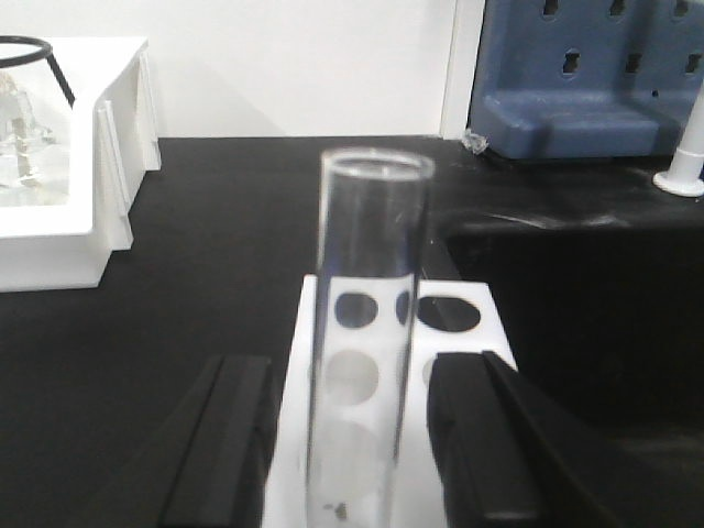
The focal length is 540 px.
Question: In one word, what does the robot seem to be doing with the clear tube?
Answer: Holding

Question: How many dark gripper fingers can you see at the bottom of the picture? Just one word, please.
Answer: Two

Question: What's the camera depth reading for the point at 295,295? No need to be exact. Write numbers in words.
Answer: fourteen inches

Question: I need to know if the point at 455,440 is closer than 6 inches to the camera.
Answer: yes

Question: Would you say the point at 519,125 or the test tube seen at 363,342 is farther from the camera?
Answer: the point at 519,125

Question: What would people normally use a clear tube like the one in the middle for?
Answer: Holding liquid samples

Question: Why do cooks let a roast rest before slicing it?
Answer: Resting helps the meat keep more of its juices when it is cut.

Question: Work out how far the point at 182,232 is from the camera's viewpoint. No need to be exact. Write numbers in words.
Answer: sixteen inches

